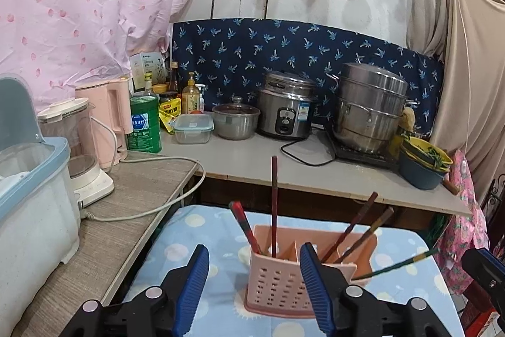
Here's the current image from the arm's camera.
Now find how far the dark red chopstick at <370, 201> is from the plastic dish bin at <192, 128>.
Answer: The distance from the plastic dish bin at <192, 128> to the dark red chopstick at <370, 201> is 64.2 cm.
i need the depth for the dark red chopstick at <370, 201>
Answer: From the lens, the dark red chopstick at <370, 201> is about 28.5 cm away.
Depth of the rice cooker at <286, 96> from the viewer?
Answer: The range from the camera to the rice cooker at <286, 96> is 79.4 cm.
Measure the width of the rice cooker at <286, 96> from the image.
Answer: Width-wise, the rice cooker at <286, 96> comes in at 22.2 cm.
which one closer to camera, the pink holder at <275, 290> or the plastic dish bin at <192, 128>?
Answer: Weighing the pink holder at <275, 290> against the plastic dish bin at <192, 128> for camera distance, the nearer is the pink holder.
